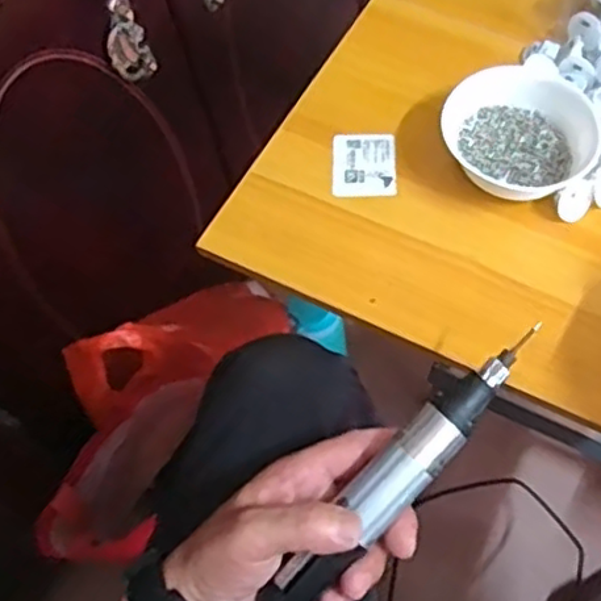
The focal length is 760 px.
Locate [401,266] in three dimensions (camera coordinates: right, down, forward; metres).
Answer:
(0.075, -0.026, 0.555)

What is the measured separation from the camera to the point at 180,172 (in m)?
0.77

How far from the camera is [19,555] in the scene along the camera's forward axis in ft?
2.56

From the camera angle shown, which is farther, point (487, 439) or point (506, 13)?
point (487, 439)

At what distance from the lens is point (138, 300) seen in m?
0.82

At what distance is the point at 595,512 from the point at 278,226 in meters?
0.61

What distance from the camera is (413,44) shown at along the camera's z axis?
0.65m

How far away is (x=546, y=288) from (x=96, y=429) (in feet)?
1.58

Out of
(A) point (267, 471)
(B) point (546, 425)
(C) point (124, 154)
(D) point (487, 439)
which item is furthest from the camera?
(D) point (487, 439)

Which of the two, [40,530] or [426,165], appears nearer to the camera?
[426,165]

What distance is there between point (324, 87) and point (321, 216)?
0.13 meters

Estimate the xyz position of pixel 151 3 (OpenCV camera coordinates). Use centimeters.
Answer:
(-12.0, -24.3, 62.2)

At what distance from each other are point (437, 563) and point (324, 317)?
34.2 centimetres

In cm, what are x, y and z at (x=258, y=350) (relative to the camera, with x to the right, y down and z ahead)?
(-2.7, 3.3, 54.3)

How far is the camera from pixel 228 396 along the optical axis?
53.4cm

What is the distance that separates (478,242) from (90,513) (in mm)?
522

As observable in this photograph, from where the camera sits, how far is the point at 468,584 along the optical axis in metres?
0.92

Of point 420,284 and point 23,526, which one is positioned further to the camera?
point 23,526

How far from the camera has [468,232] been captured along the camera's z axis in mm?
559

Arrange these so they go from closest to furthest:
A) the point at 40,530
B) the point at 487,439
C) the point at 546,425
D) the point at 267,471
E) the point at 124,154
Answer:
the point at 267,471, the point at 124,154, the point at 40,530, the point at 546,425, the point at 487,439

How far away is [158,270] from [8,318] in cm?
18.0

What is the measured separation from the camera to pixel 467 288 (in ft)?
1.78

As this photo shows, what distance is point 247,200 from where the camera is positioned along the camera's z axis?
58.3cm
